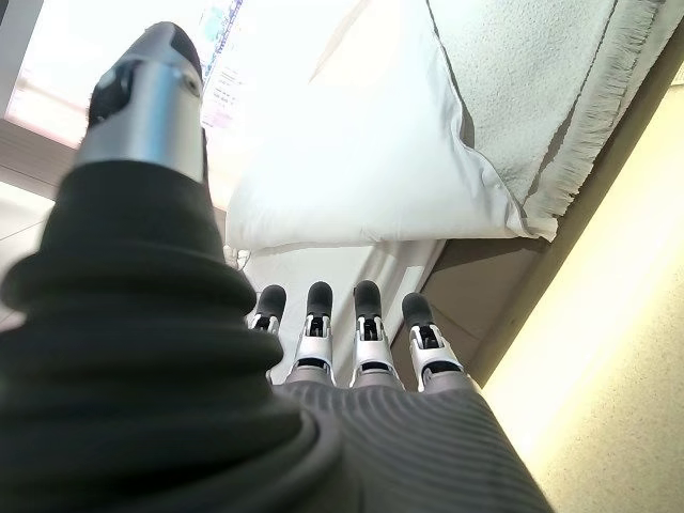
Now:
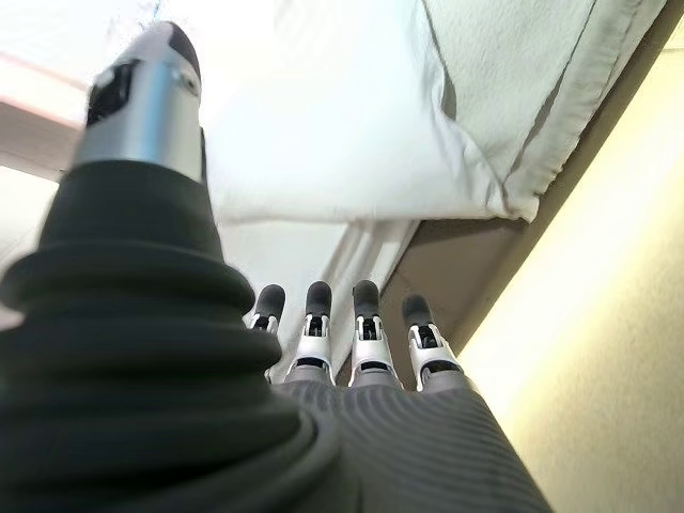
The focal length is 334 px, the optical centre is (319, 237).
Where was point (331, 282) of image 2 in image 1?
hidden
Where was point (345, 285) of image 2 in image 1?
hidden
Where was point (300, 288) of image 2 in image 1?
hidden
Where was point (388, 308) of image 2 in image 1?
hidden
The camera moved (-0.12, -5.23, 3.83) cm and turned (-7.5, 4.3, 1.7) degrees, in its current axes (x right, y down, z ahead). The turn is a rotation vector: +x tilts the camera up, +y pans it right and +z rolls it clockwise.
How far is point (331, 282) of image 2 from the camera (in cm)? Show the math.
Match in image 1: hidden, so can't triangulate
Depth by eye ~ 69.5 cm
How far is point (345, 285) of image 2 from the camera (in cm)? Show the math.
Match in image 1: hidden, so can't triangulate
Depth by eye ~ 70.7 cm
